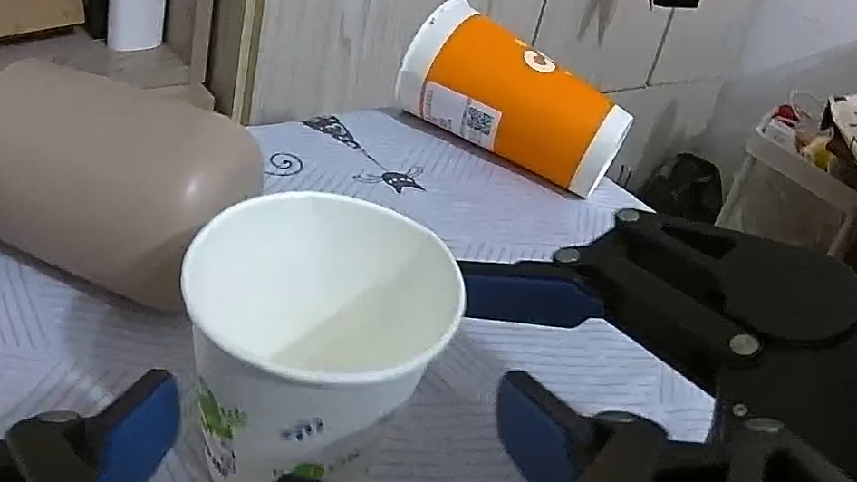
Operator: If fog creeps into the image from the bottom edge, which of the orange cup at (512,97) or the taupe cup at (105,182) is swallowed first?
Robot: The taupe cup.
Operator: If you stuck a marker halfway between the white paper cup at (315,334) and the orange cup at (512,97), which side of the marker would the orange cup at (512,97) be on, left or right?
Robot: Right.
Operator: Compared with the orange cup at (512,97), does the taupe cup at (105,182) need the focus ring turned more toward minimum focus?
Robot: Yes.
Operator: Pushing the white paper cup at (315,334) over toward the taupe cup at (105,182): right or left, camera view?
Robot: Left.
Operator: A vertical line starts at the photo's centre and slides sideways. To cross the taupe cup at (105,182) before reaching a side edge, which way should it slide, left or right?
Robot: Left.
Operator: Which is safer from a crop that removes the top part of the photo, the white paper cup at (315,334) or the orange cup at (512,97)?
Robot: The white paper cup.
